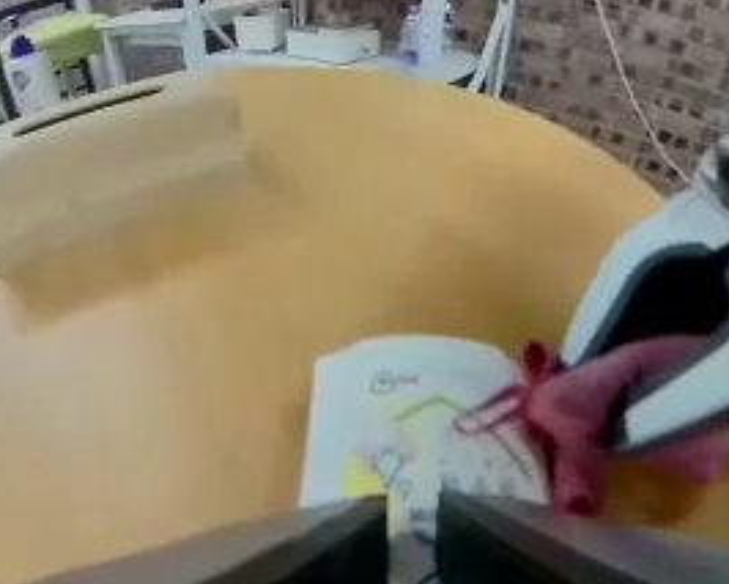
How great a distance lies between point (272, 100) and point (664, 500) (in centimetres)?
59.6

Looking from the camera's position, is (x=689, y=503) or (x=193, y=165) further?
(x=193, y=165)

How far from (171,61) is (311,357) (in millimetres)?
2787

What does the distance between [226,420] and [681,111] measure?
5.139 ft

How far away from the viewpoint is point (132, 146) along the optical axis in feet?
0.958

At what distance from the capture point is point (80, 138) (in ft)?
0.889

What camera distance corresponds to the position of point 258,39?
4.176 feet

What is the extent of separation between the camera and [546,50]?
1224 millimetres

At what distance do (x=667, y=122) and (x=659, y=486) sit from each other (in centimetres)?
146.6

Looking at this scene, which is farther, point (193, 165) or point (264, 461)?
point (193, 165)

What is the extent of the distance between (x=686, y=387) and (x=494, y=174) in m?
0.302

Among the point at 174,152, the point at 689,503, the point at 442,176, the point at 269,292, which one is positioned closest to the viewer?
the point at 689,503

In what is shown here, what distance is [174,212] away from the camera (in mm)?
330

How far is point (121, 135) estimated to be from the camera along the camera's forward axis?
0.285 meters

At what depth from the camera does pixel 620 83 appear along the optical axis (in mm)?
1150

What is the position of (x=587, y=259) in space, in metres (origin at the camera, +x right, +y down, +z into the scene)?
(0.166, -0.025, 0.282)

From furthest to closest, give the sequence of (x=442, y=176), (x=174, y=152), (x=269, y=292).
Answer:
1. (x=442, y=176)
2. (x=174, y=152)
3. (x=269, y=292)

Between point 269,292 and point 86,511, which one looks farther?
point 269,292

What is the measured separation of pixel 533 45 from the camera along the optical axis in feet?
4.068

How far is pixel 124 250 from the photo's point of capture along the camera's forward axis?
11.74 inches

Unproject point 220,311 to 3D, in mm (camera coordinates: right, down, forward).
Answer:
(-90, 12, 254)

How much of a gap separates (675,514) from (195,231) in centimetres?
35.6

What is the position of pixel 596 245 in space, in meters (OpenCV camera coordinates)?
(0.181, -0.037, 0.294)
